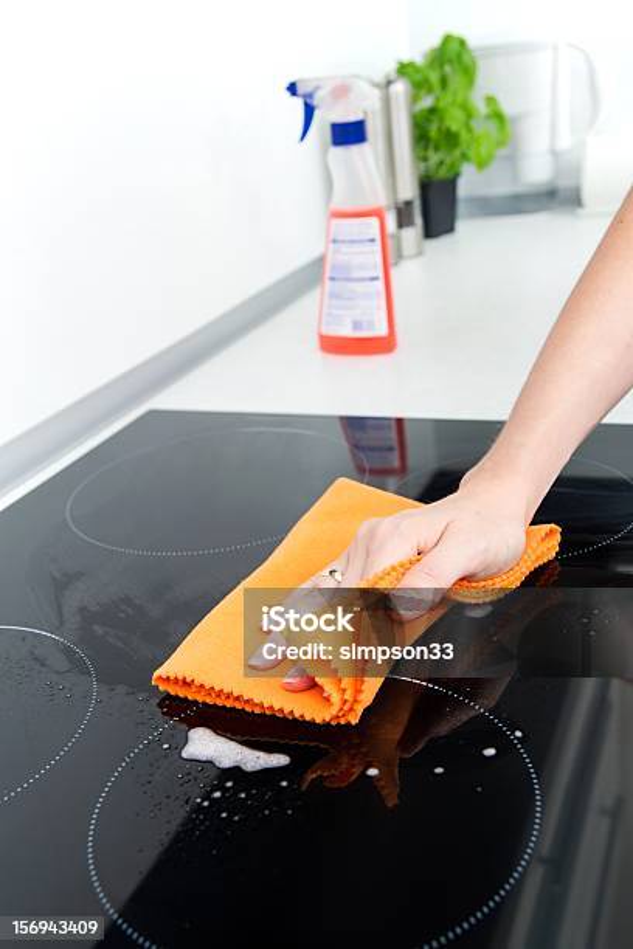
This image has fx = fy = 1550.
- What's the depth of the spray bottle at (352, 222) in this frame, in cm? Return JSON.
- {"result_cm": 148.7}
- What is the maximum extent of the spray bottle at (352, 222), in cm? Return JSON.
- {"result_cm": 26.5}
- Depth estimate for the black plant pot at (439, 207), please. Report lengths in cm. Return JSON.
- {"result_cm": 202.6}
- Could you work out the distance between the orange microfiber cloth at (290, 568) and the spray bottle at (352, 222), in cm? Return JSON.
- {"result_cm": 51.4}
